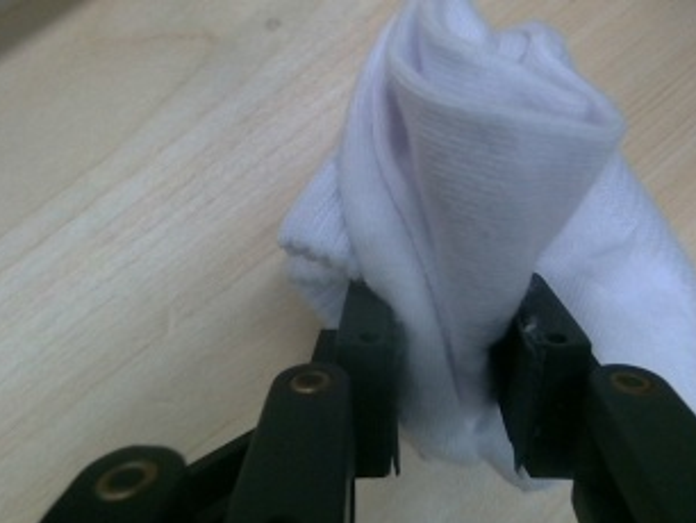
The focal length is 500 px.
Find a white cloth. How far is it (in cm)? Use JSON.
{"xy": [474, 189], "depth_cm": 7.7}
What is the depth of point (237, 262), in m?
0.116
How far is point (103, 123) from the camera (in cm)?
10.9
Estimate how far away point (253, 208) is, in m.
0.117
